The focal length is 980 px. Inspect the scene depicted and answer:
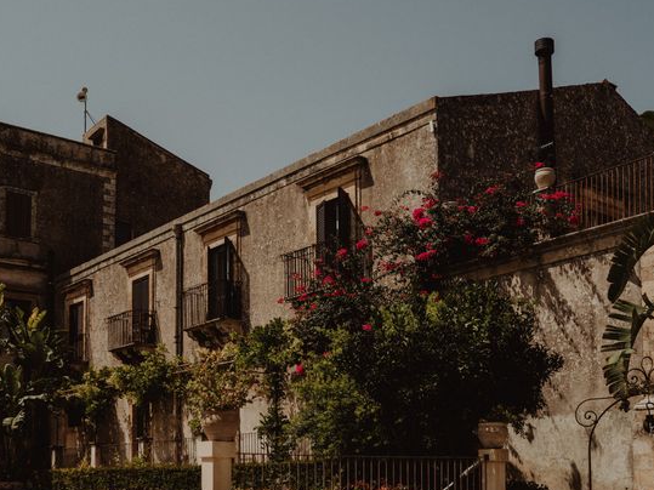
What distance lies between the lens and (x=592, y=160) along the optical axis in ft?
70.5

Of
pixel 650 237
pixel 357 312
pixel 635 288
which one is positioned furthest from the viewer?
pixel 357 312

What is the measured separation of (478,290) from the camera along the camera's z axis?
1505cm

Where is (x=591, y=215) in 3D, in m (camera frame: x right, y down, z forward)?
(4.92, -0.55, 18.23)

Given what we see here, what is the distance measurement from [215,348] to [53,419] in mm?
8793

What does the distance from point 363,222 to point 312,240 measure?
5.10 ft

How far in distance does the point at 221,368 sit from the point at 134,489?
128 inches

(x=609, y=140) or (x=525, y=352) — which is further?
(x=609, y=140)

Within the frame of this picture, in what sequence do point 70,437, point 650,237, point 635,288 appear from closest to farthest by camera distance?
point 650,237, point 635,288, point 70,437

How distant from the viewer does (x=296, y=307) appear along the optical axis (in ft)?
63.9

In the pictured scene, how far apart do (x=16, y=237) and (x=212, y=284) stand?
411 inches

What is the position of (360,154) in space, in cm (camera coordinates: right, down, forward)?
(69, -183, 1985)

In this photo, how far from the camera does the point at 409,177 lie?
61.2 ft

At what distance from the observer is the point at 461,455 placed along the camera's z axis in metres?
13.9

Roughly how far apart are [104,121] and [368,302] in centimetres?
1883

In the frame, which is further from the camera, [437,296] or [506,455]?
[437,296]

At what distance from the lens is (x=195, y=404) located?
22124 millimetres

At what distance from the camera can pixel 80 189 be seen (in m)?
32.2

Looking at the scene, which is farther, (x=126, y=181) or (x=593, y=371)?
(x=126, y=181)

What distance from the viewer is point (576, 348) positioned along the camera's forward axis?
15017 mm

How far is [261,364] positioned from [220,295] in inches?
126

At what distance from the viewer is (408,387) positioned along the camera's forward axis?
13.6 meters

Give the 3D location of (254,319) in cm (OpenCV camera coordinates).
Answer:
(-165, 169, 2218)
